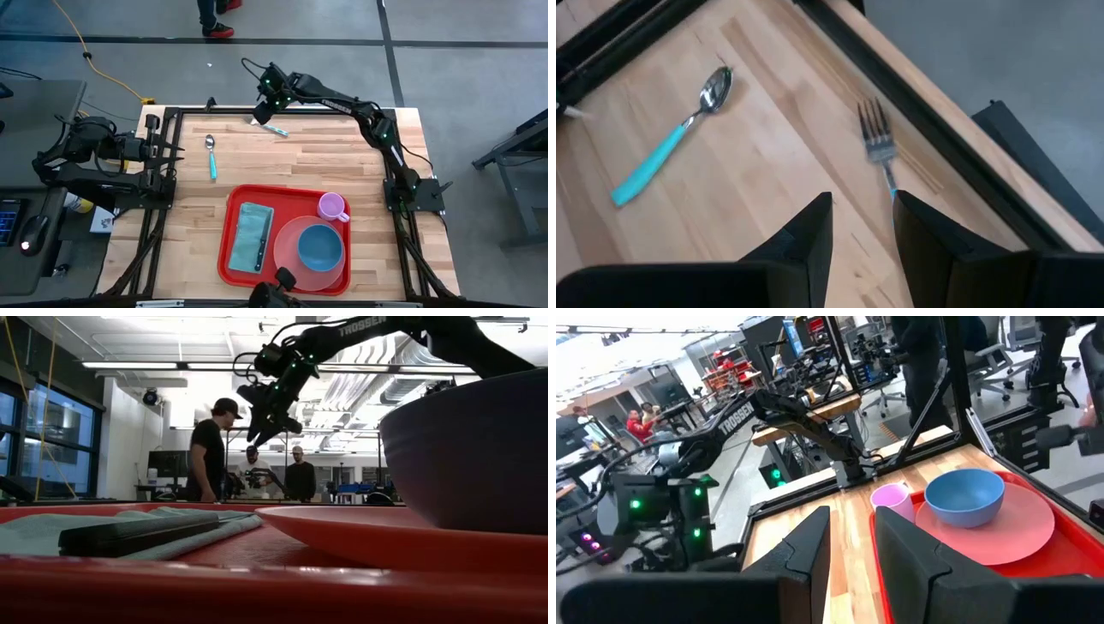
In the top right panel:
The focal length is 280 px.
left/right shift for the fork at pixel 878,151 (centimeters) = right by 3.1
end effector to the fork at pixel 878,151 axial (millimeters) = 161
